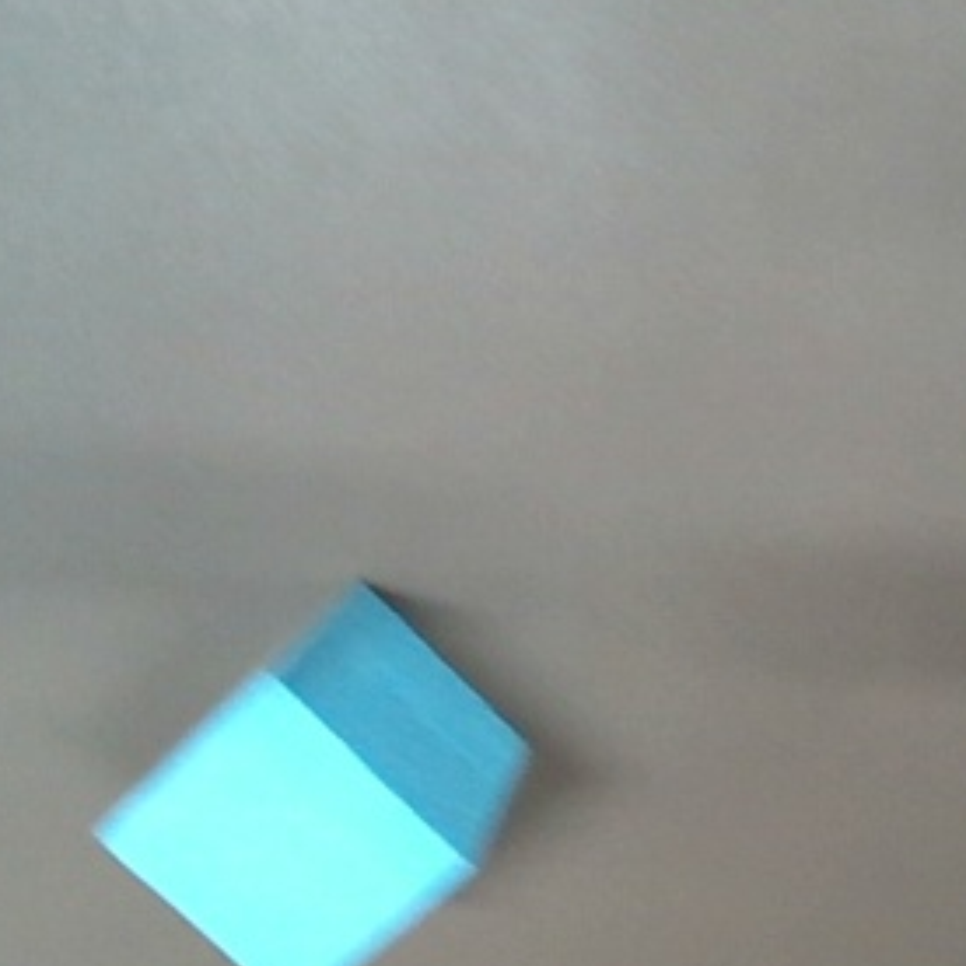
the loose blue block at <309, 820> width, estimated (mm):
83
